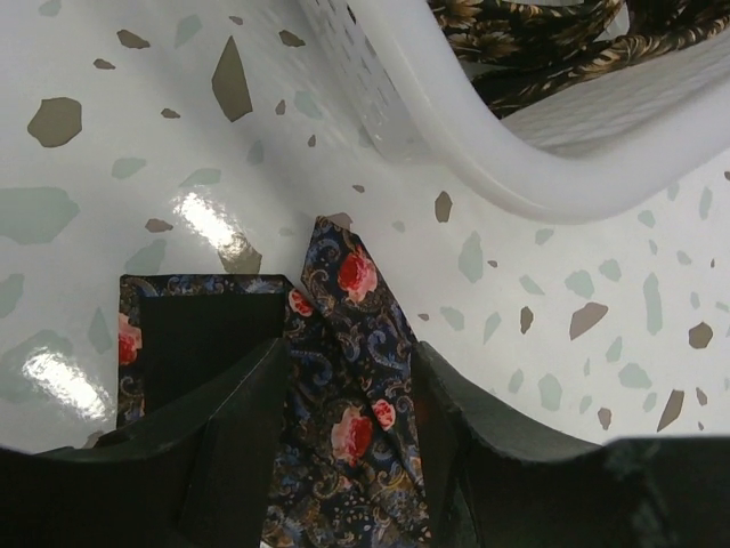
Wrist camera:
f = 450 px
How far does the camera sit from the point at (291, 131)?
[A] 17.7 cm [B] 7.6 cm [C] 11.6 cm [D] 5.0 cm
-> A
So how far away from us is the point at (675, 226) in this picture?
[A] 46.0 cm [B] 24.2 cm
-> B
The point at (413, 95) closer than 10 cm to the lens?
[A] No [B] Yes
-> B
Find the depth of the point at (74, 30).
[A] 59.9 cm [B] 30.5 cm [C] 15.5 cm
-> C
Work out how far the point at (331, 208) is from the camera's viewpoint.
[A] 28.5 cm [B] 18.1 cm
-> B
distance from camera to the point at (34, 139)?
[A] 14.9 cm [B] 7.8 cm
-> A
